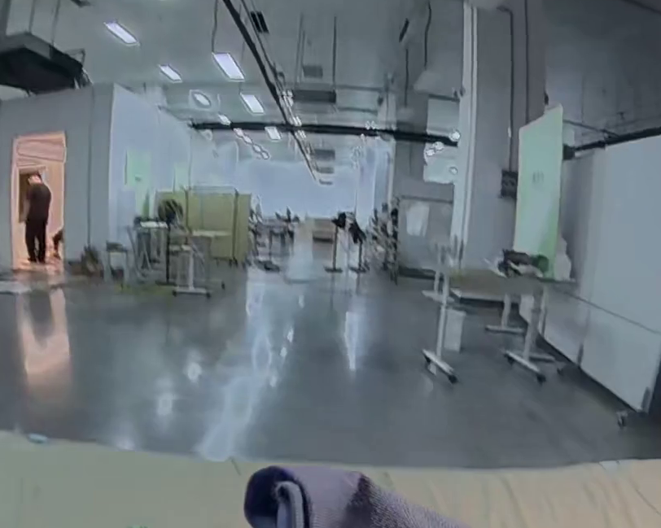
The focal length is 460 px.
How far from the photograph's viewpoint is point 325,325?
14.173ft

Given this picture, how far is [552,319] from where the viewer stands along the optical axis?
13.053 ft

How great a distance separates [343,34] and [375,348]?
18.854 feet

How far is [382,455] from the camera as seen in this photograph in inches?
76.18

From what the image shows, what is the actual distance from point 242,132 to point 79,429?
20.078 ft

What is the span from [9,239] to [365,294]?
5455mm

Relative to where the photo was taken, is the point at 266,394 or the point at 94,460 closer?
the point at 94,460

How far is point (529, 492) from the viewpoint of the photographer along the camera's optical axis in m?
0.850

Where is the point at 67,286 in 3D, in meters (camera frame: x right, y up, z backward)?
(-3.364, -0.189, -5.339)

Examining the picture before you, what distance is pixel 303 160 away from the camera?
7.196m

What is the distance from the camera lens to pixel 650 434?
2263 millimetres

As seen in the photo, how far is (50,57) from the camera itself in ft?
17.757

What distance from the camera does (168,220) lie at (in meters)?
6.067

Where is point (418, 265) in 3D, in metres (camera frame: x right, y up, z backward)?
(1.338, -0.004, -7.000)

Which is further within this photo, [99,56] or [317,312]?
[99,56]

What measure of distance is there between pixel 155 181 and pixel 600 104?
730.6cm

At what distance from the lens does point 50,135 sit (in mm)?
6173

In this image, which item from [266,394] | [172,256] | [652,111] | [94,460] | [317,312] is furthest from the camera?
[652,111]

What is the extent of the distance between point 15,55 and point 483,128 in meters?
6.241

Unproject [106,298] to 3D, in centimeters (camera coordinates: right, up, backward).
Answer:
(-252.0, -33.0, -482.7)

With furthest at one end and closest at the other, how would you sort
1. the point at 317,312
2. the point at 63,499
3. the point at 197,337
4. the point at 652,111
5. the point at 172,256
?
the point at 652,111 > the point at 172,256 > the point at 317,312 > the point at 197,337 > the point at 63,499

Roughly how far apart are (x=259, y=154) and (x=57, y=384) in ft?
18.098

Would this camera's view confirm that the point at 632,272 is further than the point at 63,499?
Yes
